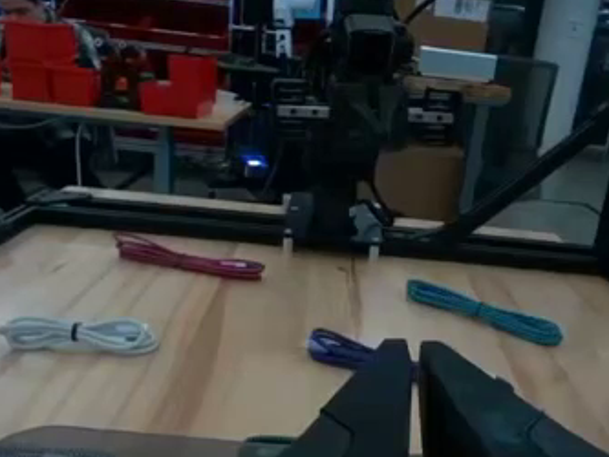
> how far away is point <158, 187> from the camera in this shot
I'd say 250.6 centimeters.
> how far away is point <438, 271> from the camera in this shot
I'd say 70.8 centimeters.
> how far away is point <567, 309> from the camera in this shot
I'd say 62.6 centimeters.
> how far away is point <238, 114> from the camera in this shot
I'd say 247.4 centimeters.
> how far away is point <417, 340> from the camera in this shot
I'd say 53.3 centimeters.
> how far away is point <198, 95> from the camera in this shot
I'd say 225.8 centimeters.
